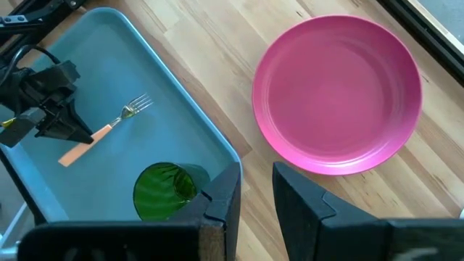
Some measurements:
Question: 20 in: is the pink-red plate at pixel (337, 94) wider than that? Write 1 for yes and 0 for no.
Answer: 0

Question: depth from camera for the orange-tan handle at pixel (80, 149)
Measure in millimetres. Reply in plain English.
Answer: The camera is separated from the orange-tan handle at pixel (80, 149) by 429 mm.

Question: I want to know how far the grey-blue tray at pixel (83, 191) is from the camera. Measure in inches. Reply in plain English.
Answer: The grey-blue tray at pixel (83, 191) lies at roughly 17.7 in from the camera.

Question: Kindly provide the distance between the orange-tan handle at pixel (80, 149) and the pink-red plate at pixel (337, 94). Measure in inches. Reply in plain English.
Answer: The direct distance between the orange-tan handle at pixel (80, 149) and the pink-red plate at pixel (337, 94) works out to 18.4 in.

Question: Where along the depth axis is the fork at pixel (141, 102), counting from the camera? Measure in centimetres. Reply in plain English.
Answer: In this image, the depth of the fork at pixel (141, 102) is roughly 44.3 cm.

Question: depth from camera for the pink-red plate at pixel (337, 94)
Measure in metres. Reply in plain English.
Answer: The z-distance from the camera to the pink-red plate at pixel (337, 94) is 0.388 m.

